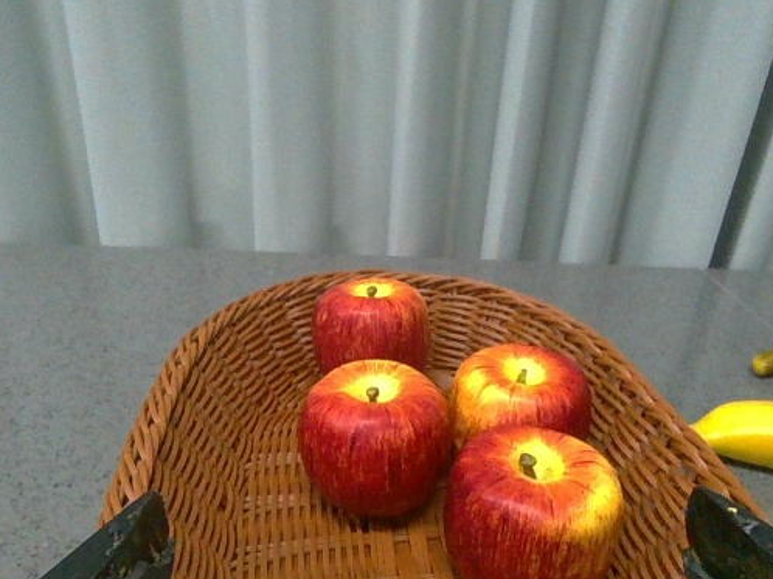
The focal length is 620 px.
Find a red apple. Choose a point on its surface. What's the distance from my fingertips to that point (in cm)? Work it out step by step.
Where the fingertips would meet: at (414, 498), depth ~ 10.2 cm
Red apple: at (368, 318), depth ~ 33.9 cm
Forward = object depth - fingertip depth = 33.9 - 10.2 = 23.7 cm
Right of the fingertips ~ -0.4 cm
Down from the fingertips ~ -4.8 cm
Total distance = sqrt(forward**2 + right**2 + down**2) = sqrt(23.7**2 + (-0.4)**2 + (-4.8)**2) = 24.2 cm
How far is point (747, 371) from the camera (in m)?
0.46
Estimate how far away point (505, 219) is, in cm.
63.8
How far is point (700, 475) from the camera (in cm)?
24.3
